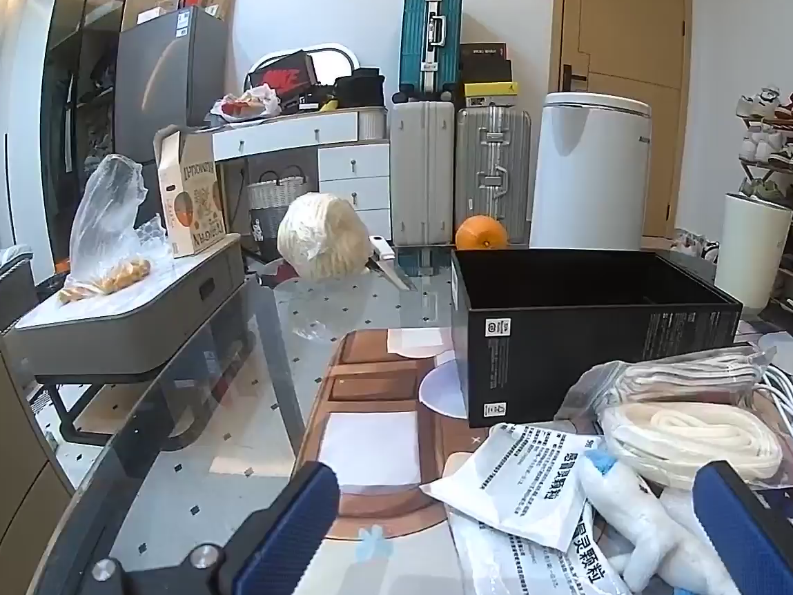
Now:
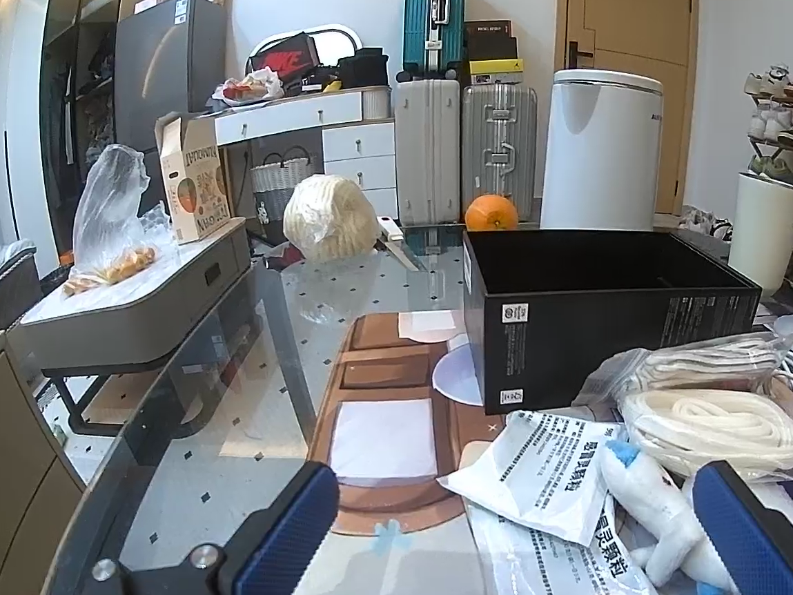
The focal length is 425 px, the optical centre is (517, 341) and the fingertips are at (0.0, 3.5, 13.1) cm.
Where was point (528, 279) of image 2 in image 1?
[512, 296]
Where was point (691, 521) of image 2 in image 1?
[667, 528]
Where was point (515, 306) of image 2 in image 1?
[498, 320]
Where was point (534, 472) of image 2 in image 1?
[514, 481]
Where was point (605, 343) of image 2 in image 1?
[586, 357]
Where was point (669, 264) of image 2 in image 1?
[657, 284]
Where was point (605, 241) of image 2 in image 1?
[588, 259]
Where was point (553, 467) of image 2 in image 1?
[534, 477]
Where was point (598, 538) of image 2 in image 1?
[575, 545]
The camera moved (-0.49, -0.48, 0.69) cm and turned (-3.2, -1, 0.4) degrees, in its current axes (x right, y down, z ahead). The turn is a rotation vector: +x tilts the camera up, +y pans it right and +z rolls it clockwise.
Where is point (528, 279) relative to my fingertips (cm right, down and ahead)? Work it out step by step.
Match in image 1: (512, 296)
Lens distortion: small
Without the rotation = (512, 296) rotated by (3.2, 1, -0.4) degrees = (519, 272)
Disparity in x = 519 - 528 = -9 px, too small to triangulate
Estimated depth ≈ 32.5 cm
Right of the camera = (x - centre x) × depth / focal length = (528 - 517) × 32.5 / 425 = 0.8 cm
Down from the camera = (y - centre y) × depth / focal length = (279 - 341) × 32.5 / 425 = -4.7 cm
From the fingertips = (right, down, depth) - fingertips = (0.8, -4.7, 32.5) - (0.0, 3.5, 13.1) = (0.8, -8.2, 19.4) cm
If I closed now, would that point be between the fingertips? no
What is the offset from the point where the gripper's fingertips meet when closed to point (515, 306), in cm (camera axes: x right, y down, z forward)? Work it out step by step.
Match in image 1: (498, 320)
Lens distortion: small
Without the rotation = (498, 320) rotated by (3.2, 1, -0.4) degrees = (505, 296)
Disparity in x = 505 - 515 = -10 px
Pixels from centre = 505 - 517 = -12 px
Depth = (focal length × move right - pixels from centre × move ahead) / disparity = (425 × (-0.49) - (-12) × 0.69) / (-10) = (-208.25 - (-8.28)) / (-10) = -199.97 / (-10) = 20.0 cm
Right of the camera = (x - centre x) × depth / focal length = (515 - 517) × 20.0 / 425 = -0.1 cm
Down from the camera = (y - centre y) × depth / focal length = (306 - 341) × 20.0 / 425 = -1.6 cm
From the fingertips = (right, down, depth) - fingertips = (-0.1, -1.6, 20.0) - (0.0, 3.5, 13.1) = (-0.1, -5.1, 6.9) cm
If I closed now, would that point be between the fingertips? no
